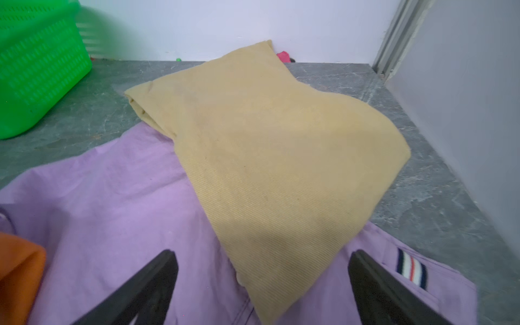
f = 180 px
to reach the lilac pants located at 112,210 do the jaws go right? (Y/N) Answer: N.
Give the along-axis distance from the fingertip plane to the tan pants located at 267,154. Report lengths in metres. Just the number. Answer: 0.113
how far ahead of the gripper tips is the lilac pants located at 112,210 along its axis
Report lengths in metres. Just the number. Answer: 0.070
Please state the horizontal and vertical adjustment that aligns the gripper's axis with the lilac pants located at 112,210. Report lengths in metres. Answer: left 0.139; down 0.029
